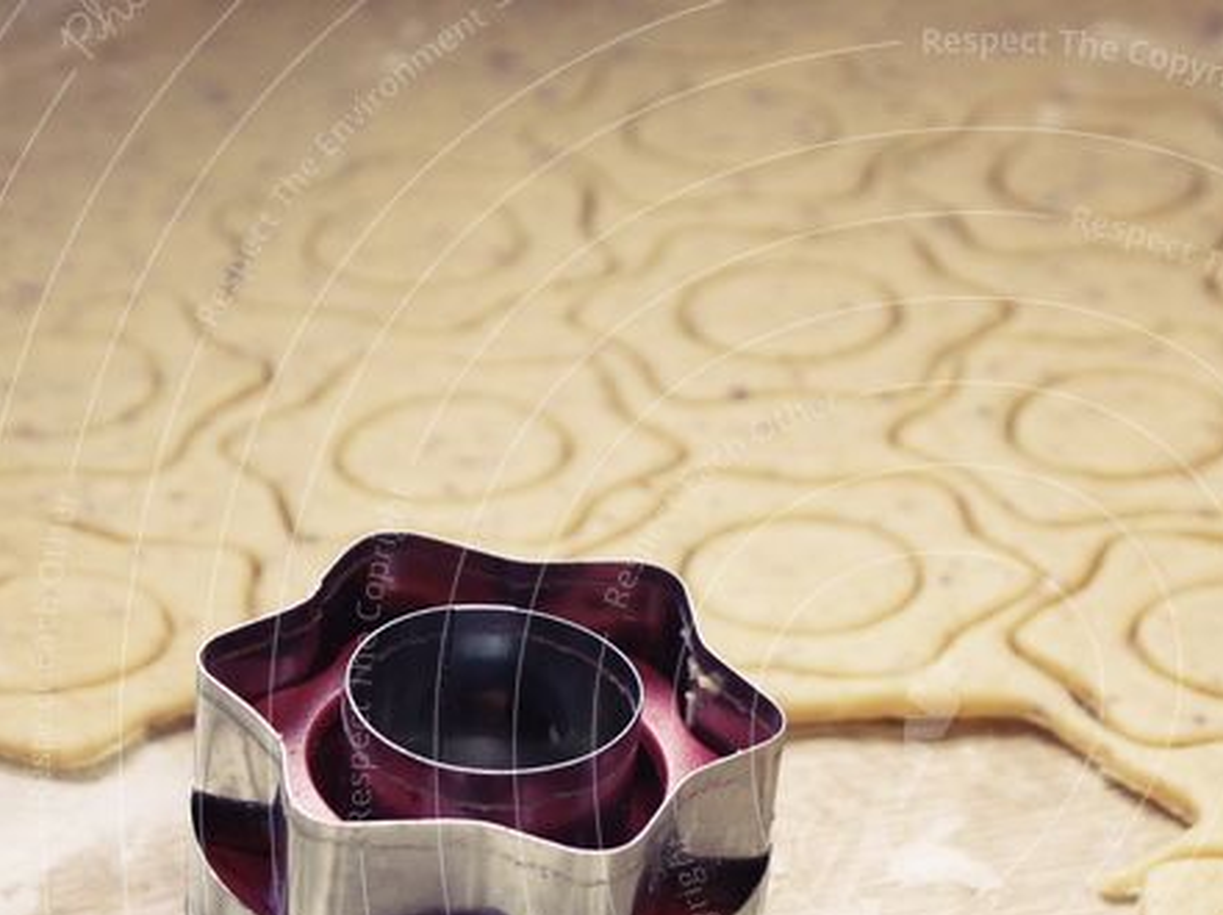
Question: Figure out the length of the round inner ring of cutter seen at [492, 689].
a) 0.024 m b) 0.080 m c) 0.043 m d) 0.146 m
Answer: a

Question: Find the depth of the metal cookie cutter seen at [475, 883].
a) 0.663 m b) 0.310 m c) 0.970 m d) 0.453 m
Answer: b

